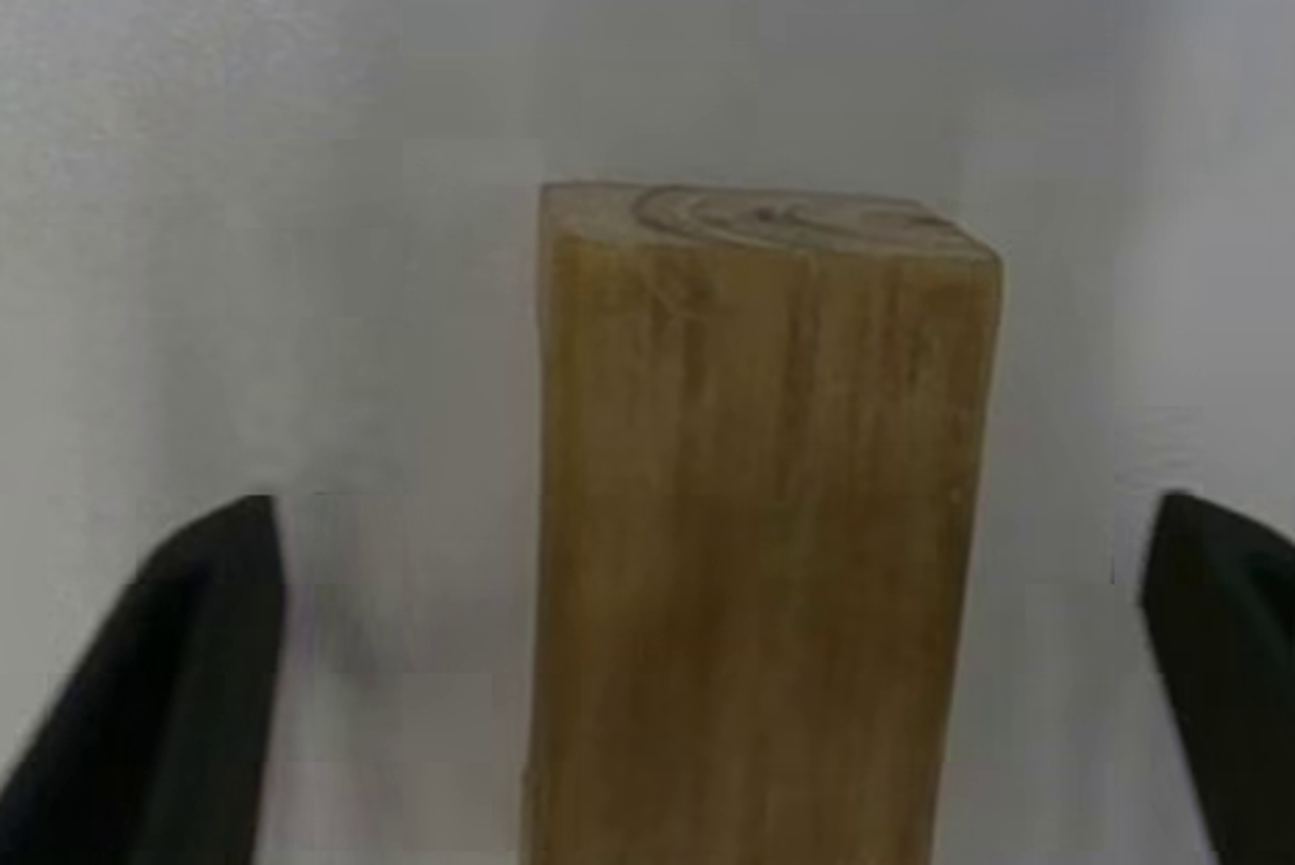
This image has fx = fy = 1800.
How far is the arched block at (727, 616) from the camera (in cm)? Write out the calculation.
True size ≈ 2.8 cm
Opposite edges: (537, 611), (960, 623)
Size in the image = √((960 − 537)² + (623 − 611)²) = 423 px
Distance = focal length × true size / size in the image = 1800 × 2.8 / 423 = 11.9 cm
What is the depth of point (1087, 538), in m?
0.150
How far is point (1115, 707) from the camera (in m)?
0.156
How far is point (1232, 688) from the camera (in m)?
0.116
